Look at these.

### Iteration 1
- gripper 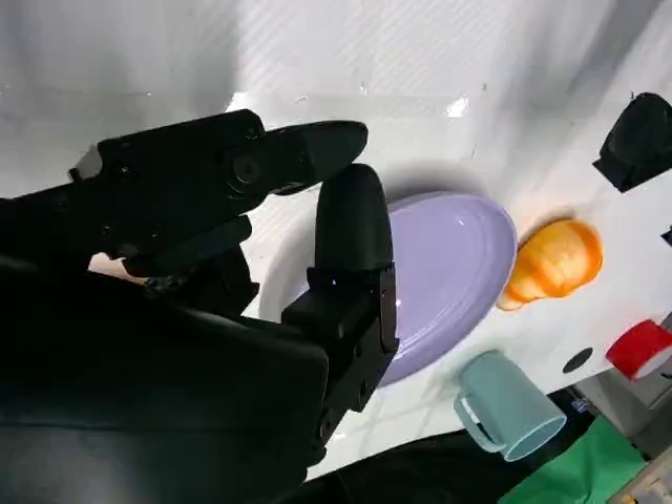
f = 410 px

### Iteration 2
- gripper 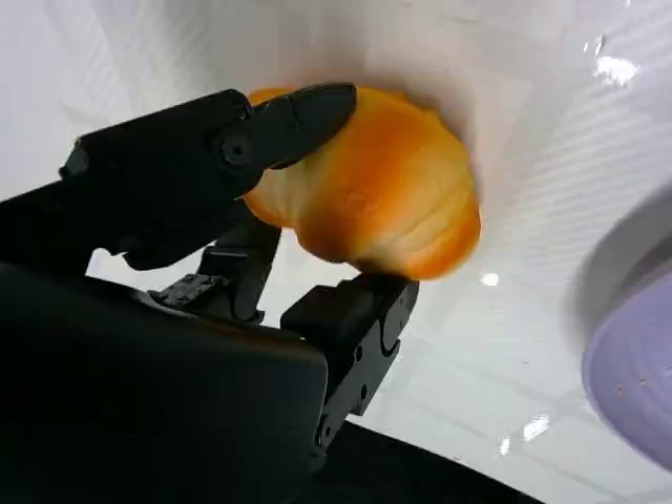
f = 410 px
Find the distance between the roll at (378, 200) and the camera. Somewhere near 11.8cm.
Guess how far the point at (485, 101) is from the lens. It's roughly 12.7cm from the lens.
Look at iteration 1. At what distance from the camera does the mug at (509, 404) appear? It's about 42.2cm away.
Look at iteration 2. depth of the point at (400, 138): That's 11.1cm.
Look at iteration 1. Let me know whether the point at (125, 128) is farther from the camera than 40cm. Nope
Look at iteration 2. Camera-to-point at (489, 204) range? About 15.3cm.
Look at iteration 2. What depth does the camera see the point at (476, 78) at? Depth: 12.4cm.
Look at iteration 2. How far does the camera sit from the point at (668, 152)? Depth: 11.5cm.
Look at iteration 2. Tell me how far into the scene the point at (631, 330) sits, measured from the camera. About 15.2cm from the camera.
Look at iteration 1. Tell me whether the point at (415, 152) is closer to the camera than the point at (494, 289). Yep
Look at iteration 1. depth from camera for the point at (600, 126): 31.1cm from the camera.
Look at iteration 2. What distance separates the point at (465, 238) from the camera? I'd say 13.7cm.
